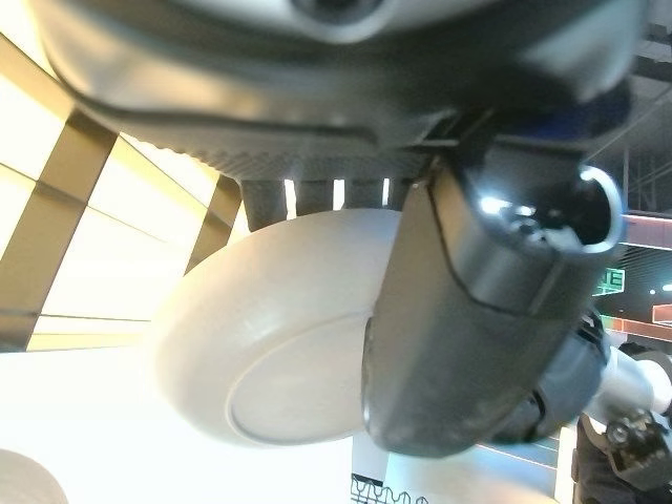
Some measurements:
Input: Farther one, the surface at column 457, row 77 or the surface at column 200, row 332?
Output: The surface at column 200, row 332
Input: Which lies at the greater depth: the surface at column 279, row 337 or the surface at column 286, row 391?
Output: The surface at column 286, row 391
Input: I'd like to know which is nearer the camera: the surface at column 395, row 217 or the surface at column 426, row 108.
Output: The surface at column 426, row 108
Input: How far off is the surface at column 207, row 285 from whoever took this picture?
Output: Approximately 0.097 metres
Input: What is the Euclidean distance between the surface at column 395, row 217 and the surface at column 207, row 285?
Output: Approximately 0.061 metres
